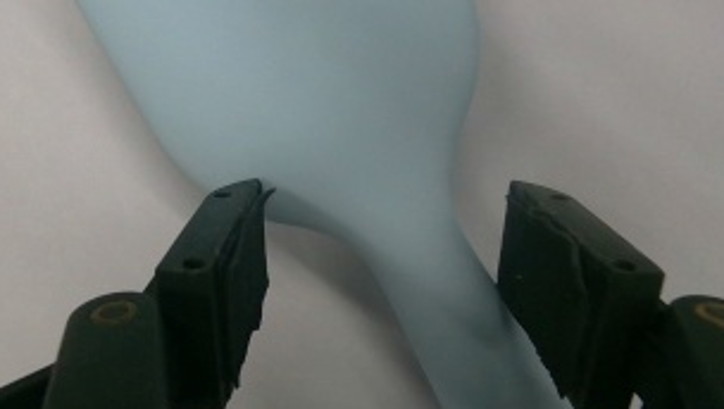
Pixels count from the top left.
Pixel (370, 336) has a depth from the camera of 13cm.
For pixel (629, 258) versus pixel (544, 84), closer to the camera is pixel (629, 258).
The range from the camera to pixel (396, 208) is 10cm.
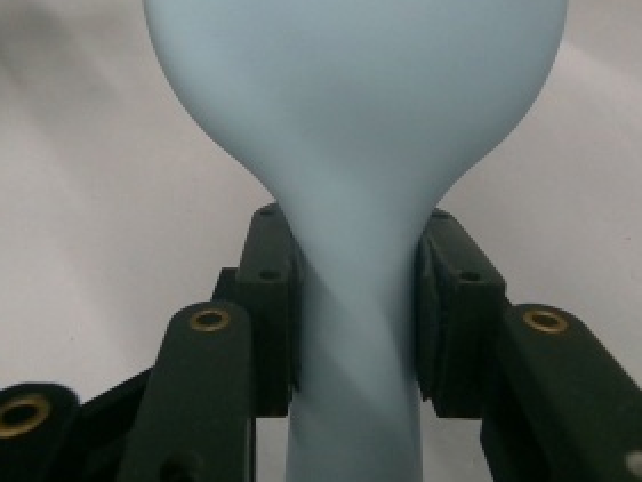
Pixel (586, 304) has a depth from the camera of 16cm.
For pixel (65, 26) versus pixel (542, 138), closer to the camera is pixel (542, 138).
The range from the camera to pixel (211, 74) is 7cm.
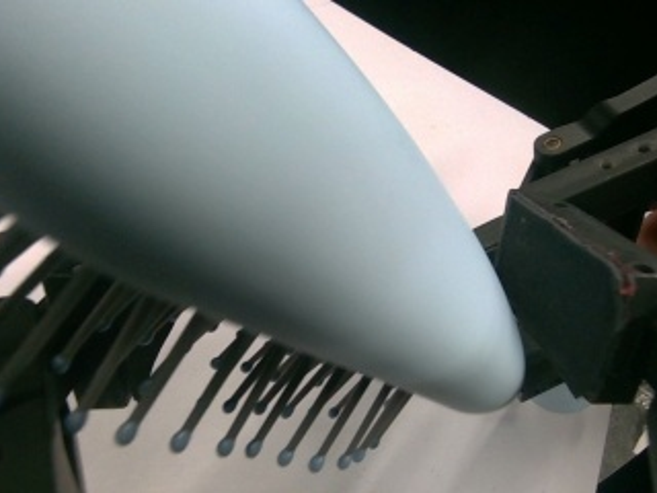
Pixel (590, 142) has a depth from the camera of 13cm.
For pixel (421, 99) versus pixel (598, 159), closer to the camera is pixel (598, 159).
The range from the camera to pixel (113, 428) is 15cm.
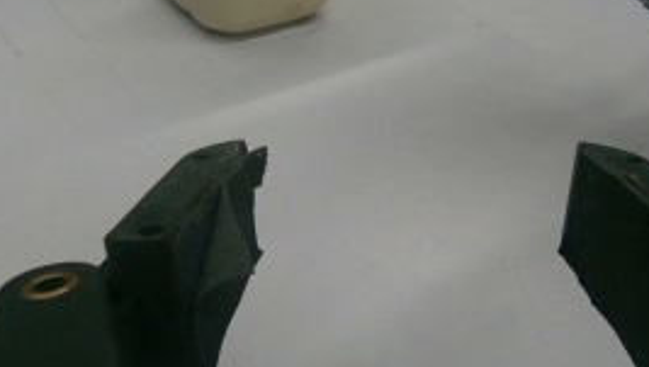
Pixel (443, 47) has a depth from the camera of 31cm.
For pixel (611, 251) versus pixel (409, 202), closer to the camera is pixel (611, 251).
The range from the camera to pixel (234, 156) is 11cm.
